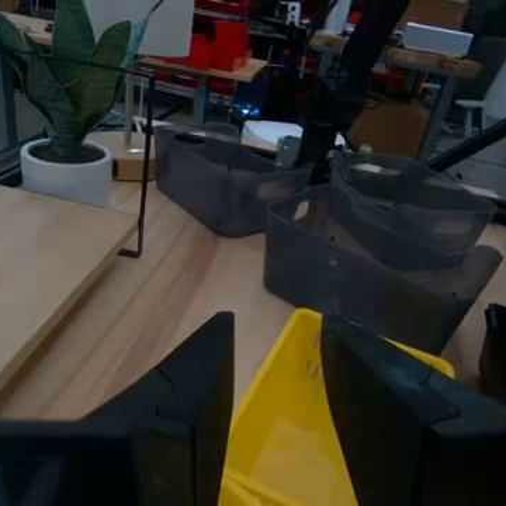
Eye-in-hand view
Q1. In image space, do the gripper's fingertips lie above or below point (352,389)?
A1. In the photo, the gripper's fingertips are above point (352,389).

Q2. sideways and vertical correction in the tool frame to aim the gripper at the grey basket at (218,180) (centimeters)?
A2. In the tool frame, pointing the fingers straight at the grey basket at (218,180) calls for a shift of 4 centimeters left and 4 centimeters down.

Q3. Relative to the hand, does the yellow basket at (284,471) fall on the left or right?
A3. Right for the yellow basket at (284,471).

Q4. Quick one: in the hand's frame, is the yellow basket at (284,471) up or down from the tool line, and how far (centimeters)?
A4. The up/down move of the end effector in its own frame that lines it up with the yellow basket at (284,471) is 17 centimeters down.

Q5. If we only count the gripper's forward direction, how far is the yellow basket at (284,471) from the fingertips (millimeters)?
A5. About 127 millimeters along the axis.

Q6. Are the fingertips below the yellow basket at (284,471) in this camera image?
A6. No.

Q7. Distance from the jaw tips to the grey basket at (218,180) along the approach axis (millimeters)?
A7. Still 435 millimeters.

